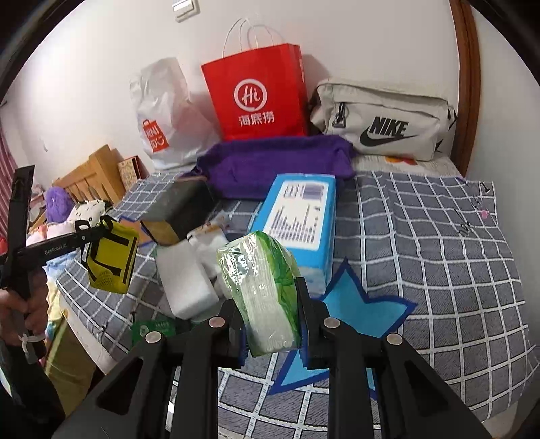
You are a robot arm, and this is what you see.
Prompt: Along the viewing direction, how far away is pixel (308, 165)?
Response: Its depth is about 424 millimetres.

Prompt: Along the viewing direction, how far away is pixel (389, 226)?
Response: Its depth is about 259 millimetres.

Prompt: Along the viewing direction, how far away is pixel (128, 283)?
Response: Its depth is about 227 millimetres.

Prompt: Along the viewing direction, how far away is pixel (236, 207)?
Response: Its depth is about 364 millimetres.

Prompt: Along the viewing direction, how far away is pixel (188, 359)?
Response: Its depth is about 55 millimetres.

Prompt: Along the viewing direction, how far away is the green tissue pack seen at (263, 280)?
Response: Its depth is about 93 millimetres.

